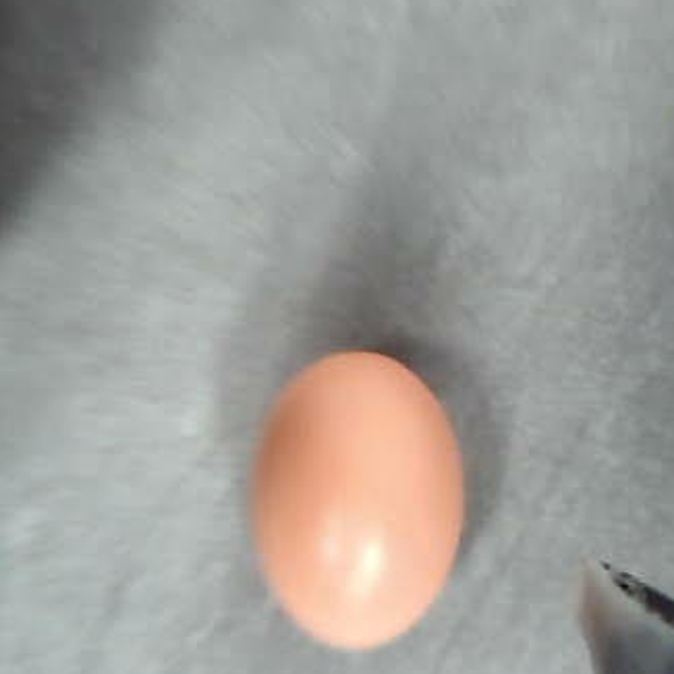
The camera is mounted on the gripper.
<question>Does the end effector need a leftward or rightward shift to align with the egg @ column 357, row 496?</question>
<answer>Right.</answer>
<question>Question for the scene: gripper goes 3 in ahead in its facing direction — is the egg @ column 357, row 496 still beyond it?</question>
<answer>No.</answer>
